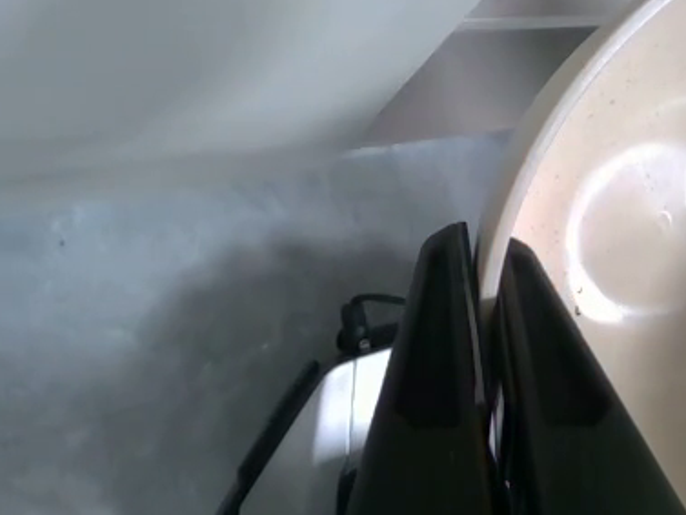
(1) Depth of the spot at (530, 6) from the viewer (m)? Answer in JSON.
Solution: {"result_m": 0.439}
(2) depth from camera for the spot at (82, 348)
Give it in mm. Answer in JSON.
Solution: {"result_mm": 707}
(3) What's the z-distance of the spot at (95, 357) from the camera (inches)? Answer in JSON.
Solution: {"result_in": 27.9}
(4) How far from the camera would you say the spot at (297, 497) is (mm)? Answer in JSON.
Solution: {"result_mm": 514}
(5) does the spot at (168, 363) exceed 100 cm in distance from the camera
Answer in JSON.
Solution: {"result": false}
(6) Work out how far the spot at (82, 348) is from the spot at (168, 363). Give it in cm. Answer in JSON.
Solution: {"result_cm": 9.0}
